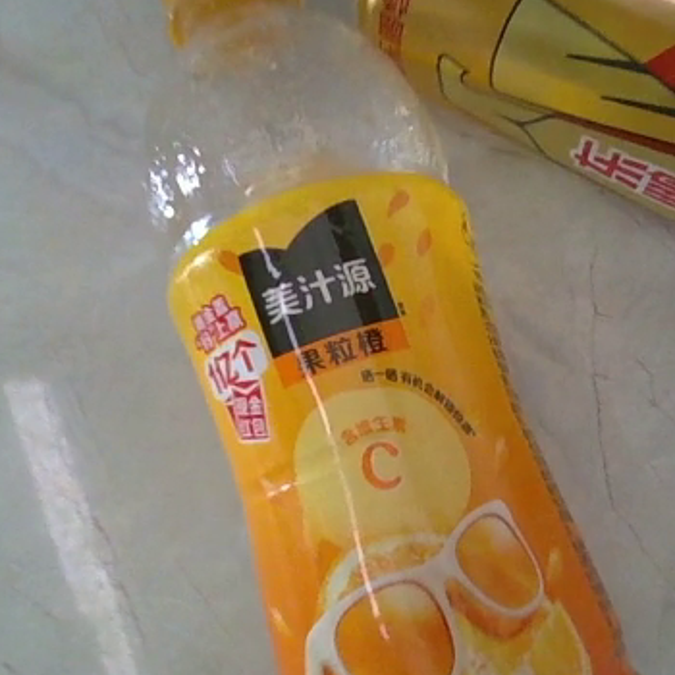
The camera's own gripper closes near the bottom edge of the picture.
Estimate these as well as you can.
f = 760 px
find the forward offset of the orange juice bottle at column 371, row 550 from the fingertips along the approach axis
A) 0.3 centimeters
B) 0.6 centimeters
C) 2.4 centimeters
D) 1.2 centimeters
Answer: C
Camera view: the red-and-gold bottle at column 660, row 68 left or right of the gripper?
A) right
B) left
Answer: A
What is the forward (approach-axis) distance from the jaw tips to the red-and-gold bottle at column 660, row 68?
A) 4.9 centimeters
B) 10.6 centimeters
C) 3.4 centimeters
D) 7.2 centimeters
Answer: D
